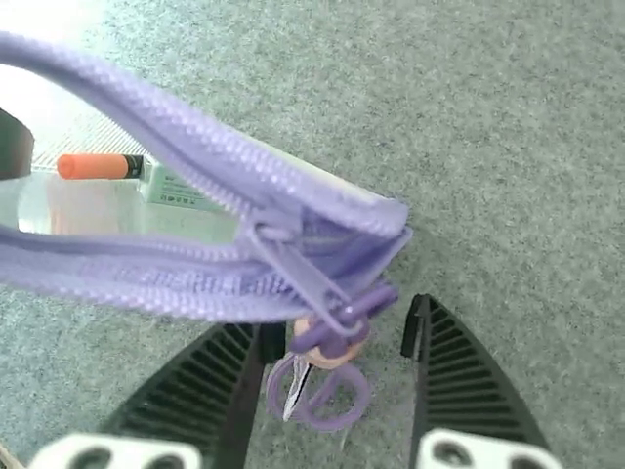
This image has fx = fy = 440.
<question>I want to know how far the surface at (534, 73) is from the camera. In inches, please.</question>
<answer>about 12.3 inches</answer>
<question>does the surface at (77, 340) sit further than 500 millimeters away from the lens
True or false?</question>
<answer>false</answer>
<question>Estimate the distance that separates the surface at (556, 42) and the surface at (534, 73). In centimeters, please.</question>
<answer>about 3.2 centimeters</answer>
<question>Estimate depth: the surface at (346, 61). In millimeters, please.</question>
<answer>about 327 millimeters</answer>
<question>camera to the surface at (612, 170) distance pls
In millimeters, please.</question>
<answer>about 286 millimeters</answer>
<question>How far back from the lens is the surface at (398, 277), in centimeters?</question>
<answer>about 27.2 centimeters</answer>
